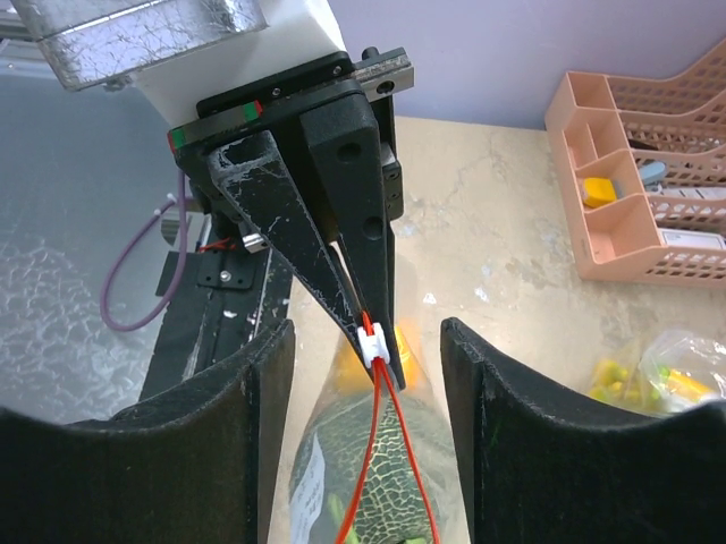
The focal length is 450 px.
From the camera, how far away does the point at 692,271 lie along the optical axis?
0.59m

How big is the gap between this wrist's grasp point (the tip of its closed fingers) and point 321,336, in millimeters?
405

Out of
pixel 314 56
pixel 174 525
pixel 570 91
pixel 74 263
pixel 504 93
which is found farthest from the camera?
pixel 504 93

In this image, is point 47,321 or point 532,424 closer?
point 532,424

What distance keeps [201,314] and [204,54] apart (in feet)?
1.51

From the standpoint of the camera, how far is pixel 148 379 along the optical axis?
497 millimetres

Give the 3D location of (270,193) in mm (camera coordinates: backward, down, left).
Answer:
(-138, -26, 31)

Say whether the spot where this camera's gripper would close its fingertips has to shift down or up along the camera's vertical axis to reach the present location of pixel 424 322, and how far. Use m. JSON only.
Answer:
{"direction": "down", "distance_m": 0.040}

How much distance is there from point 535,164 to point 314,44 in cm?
65.8

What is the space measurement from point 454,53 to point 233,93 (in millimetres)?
649

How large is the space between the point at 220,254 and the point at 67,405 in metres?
0.24

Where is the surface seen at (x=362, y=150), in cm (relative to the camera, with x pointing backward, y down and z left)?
(-13.4, -3.9, 0.2)

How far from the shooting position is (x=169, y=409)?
2.87 inches

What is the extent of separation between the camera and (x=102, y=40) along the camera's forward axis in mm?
85

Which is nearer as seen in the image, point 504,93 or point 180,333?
point 180,333

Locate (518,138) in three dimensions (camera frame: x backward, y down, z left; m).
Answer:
(-0.741, -0.233, -0.248)

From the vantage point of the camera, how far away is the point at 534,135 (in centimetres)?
74.8

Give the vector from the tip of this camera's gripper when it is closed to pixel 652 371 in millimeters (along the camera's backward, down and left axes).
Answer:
(-232, 65, -246)

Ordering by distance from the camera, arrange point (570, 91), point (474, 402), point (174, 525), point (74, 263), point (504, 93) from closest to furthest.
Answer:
1. point (174, 525)
2. point (474, 402)
3. point (74, 263)
4. point (570, 91)
5. point (504, 93)

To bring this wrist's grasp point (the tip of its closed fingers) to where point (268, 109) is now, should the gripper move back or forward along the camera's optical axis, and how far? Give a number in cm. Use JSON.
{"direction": "back", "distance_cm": 1.8}

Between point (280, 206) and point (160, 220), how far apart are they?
52.7 centimetres

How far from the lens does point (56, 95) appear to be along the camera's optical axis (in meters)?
0.70

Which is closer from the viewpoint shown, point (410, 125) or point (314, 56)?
point (314, 56)

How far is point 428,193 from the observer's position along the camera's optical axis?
2.196ft

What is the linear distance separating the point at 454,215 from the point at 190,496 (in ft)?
2.03

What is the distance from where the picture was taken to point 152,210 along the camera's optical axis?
608 millimetres

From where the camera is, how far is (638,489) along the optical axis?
0.04 meters
